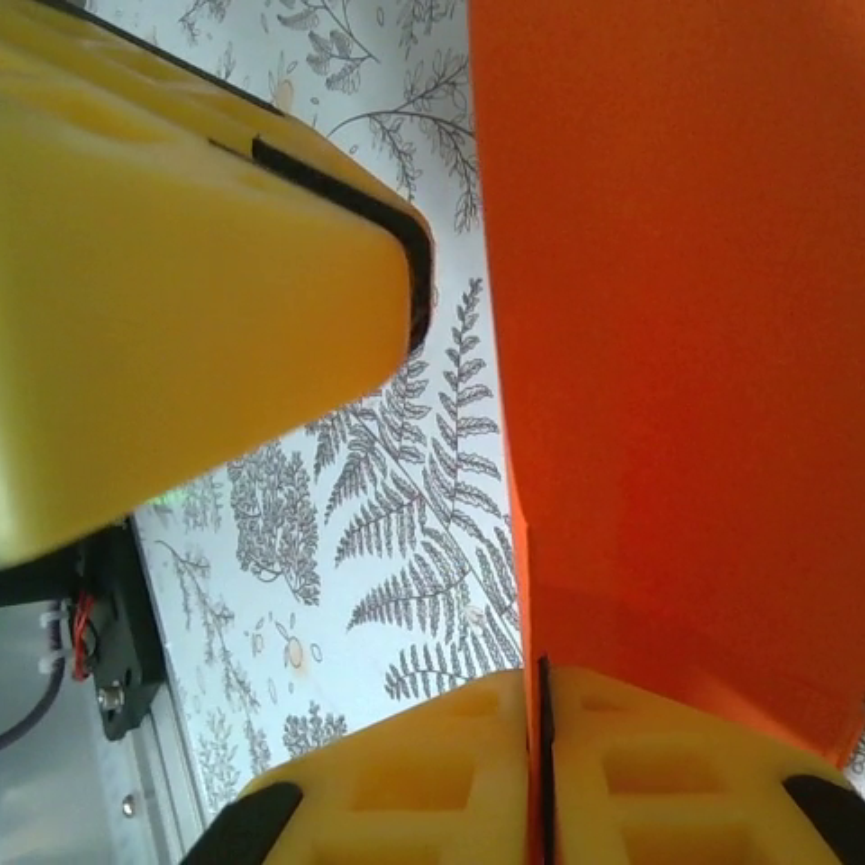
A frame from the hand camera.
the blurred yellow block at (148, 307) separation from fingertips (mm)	67
